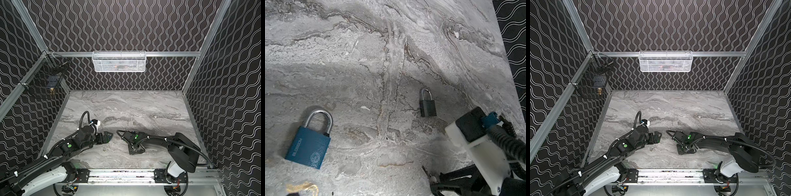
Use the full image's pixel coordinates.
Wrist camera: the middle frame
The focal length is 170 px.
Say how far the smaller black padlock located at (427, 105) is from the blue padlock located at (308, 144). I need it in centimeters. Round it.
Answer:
Around 21 centimeters, point to point.
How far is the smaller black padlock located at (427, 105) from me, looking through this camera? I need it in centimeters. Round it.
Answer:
I'd say 31 centimeters.
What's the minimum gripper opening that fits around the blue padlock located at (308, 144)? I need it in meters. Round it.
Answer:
The blue padlock located at (308, 144): about 0.04 meters.
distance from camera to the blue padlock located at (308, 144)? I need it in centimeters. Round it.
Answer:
19 centimeters from the camera.
